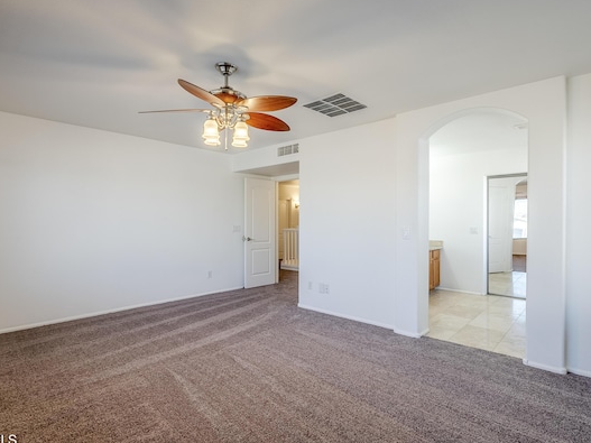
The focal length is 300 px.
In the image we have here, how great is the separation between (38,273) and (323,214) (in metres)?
3.86

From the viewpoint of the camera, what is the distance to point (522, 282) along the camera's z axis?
257 inches

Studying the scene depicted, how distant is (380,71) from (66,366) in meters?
3.89

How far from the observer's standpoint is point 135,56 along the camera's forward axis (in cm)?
239

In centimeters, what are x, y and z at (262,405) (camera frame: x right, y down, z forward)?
(-24, 135, 222)

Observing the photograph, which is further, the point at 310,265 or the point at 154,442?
the point at 310,265

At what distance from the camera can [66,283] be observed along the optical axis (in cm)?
410

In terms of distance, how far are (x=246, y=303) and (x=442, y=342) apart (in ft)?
9.54

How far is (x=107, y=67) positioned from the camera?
2564 mm

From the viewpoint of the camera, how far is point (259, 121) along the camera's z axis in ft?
8.96

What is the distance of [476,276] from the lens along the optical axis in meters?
5.64

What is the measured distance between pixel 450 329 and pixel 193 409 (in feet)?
10.3

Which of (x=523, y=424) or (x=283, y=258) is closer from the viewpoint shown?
(x=523, y=424)

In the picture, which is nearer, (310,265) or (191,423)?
(191,423)

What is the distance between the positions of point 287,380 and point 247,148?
158 inches

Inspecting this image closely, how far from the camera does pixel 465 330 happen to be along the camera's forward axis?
377cm

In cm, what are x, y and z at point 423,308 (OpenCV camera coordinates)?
(153, 104, 363)

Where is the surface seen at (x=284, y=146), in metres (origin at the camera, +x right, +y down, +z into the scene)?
(-0.19, -1.26, 5.09)

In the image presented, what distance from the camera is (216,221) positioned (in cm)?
573

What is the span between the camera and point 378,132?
13.0ft

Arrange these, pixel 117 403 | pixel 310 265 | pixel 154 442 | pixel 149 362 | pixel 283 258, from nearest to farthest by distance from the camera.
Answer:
pixel 154 442 → pixel 117 403 → pixel 149 362 → pixel 310 265 → pixel 283 258

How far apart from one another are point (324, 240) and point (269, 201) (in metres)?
2.34

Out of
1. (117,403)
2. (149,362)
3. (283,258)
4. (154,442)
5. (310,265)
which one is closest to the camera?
(154,442)
